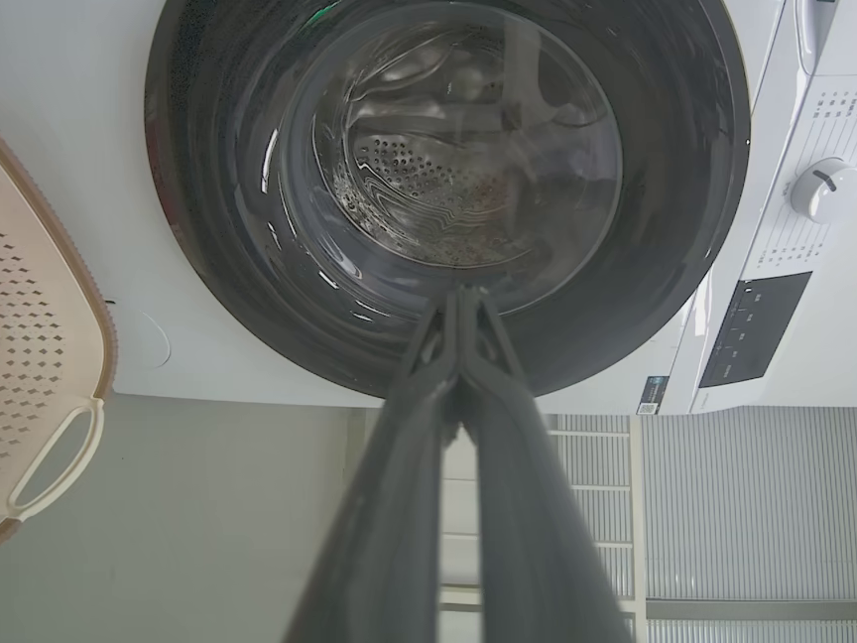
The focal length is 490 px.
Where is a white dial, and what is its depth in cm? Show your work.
Location: (830, 183)
Edge pixels: (809, 219), (843, 160)
Size in the image = sqrt((843 - 809)**2 + (219 - 160)**2) = 68 px
Physical size ~ 5.8 cm
Depth = focal length * physical size / size in the image = 490 * 5.8 / 68 = 41.8 cm
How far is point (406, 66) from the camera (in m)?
0.432
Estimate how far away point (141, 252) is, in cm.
50.2
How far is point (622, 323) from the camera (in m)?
0.476
